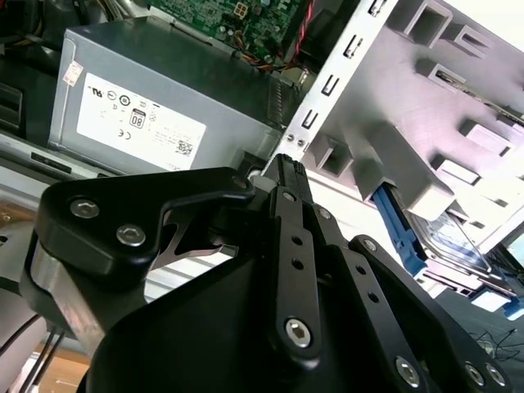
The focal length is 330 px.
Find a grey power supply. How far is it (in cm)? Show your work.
Location: (151, 100)
Edge pixels: (58, 83), (285, 118)
Apparent size = √((285 − 58)² + (118 − 83)²) = 230 px
True size ≈ 14.7 cm
Distance from the camera = focal length × true size ÷ apparent size = 330 × 14.7 ÷ 230 = 21.1 cm
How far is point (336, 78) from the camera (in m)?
0.175
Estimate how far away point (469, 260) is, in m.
0.289
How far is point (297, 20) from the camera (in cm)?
23.8
